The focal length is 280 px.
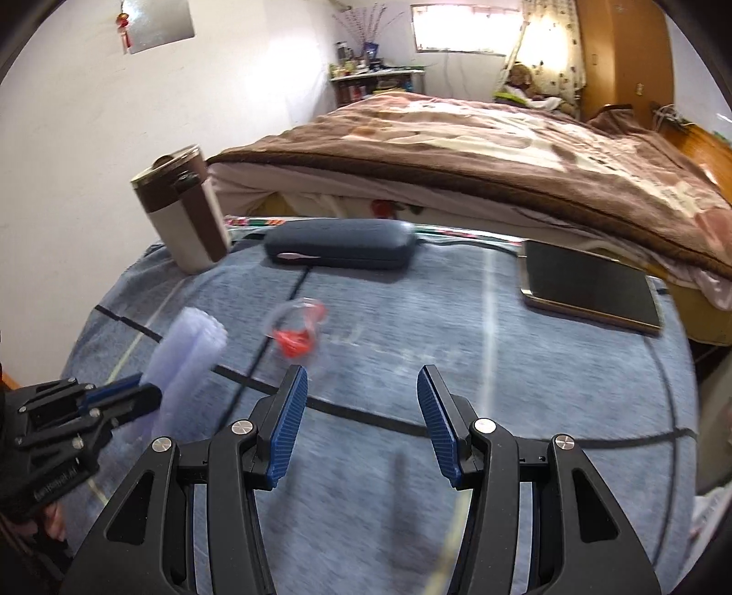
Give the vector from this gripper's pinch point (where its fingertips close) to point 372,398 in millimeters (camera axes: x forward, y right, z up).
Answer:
(31, 7, -19)

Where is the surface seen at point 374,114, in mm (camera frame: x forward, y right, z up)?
(944, 65, 758)

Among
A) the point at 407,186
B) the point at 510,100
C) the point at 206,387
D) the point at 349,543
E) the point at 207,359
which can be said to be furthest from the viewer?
the point at 510,100

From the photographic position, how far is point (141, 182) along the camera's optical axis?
202 millimetres

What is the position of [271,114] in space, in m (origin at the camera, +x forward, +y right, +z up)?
(1.404, -0.544, 1.178)

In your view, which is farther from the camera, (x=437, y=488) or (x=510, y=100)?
(x=510, y=100)

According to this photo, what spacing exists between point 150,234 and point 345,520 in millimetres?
1324

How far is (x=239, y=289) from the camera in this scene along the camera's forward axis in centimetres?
24.7

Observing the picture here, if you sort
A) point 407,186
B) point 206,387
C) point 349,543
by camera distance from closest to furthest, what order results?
1. point 349,543
2. point 206,387
3. point 407,186

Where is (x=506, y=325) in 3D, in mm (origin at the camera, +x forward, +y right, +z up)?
(178, 103, -15)

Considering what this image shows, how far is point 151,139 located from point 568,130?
6.212ft

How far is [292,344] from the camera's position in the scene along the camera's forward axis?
0.166 m

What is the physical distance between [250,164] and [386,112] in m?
0.679

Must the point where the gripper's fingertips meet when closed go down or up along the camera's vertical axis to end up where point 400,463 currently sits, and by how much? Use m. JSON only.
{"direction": "down", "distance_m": 0.049}

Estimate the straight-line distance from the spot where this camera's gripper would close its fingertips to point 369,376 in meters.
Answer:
0.042

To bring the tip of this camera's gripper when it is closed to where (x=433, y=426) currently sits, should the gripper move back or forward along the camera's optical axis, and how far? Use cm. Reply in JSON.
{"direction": "back", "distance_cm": 3.9}

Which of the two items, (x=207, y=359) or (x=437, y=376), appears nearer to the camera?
(x=437, y=376)

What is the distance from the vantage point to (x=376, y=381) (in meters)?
0.167

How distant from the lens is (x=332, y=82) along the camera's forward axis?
1823mm

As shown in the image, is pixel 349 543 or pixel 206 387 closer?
pixel 349 543

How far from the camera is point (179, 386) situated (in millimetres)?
132

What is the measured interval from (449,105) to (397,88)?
2.976ft

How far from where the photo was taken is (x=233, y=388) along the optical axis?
178mm

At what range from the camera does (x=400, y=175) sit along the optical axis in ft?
1.604

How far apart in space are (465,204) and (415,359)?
0.401 m

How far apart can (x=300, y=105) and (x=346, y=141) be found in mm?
1510

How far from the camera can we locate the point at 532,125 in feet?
2.856
